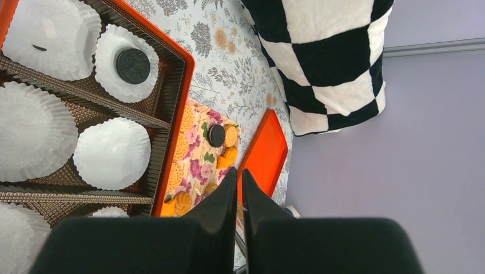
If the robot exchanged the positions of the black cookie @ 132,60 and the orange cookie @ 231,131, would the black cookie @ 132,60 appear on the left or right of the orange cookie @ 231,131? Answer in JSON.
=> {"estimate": "right"}
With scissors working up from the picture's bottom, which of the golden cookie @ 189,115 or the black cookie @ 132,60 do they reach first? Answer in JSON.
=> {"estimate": "the golden cookie"}
